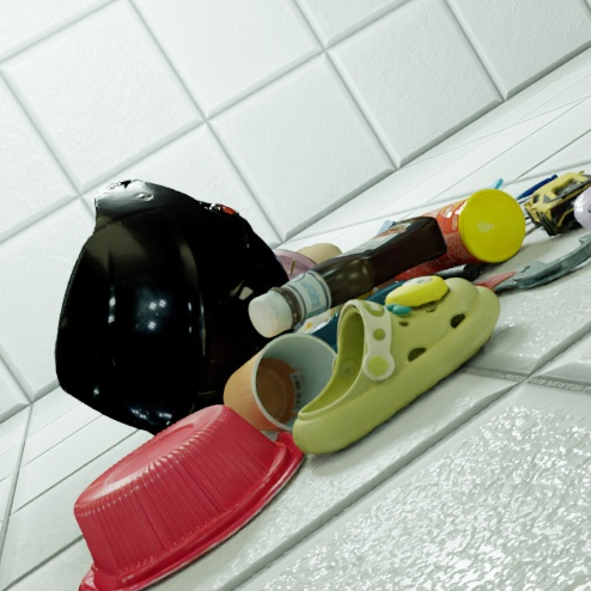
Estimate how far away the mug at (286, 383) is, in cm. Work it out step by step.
Endpoints: (313, 335), (247, 421)
Real size ≈ 9.0 cm
Apparent size = √((313 − 247)² + (421 − 335)²) = 108 px
Focal length ≈ 1100 px
Distance from the camera = focal length × real size ÷ apparent size = 1100 × 9.0 ÷ 108 = 91.7 cm
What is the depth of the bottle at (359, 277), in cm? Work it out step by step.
Endpoints: (252, 324), (440, 230)
Real size ≈ 18.7 cm
Apparent size = √((440 − 252)² + (324 − 230)²) = 210 px
Distance from the camera = focal length × real size ÷ apparent size = 1100 × 18.7 ÷ 210 = 98.0 cm
